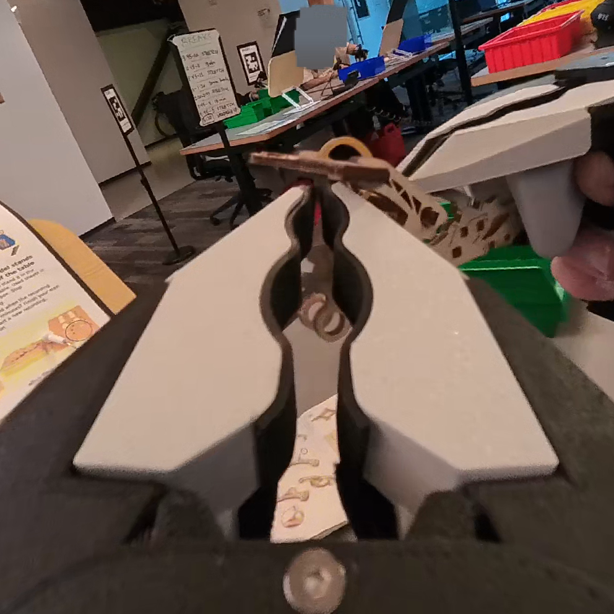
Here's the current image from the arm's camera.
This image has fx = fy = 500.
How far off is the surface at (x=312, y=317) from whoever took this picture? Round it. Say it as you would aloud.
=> Sixteen centimetres.
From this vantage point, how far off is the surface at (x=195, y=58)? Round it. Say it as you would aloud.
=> One hundred seventy-two centimetres.
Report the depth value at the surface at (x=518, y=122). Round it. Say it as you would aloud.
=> Sixteen centimetres.
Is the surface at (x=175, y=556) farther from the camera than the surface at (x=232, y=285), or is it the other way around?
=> The surface at (x=232, y=285).
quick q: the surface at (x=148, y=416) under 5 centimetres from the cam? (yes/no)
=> No.
